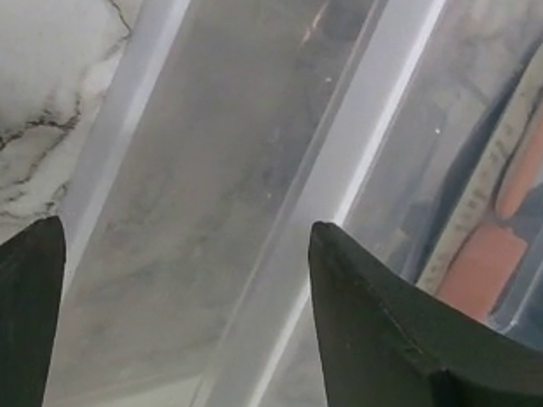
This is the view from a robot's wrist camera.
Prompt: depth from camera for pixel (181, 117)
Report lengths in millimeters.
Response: Approximately 219 mm

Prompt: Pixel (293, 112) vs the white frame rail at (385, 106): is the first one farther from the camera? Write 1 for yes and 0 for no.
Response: 1

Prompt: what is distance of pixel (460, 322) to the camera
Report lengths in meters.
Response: Approximately 0.09 m

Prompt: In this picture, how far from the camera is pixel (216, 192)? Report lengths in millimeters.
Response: Approximately 257 mm

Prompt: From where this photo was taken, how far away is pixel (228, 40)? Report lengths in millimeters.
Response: Approximately 221 mm

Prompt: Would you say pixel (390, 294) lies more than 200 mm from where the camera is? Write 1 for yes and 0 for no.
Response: 0

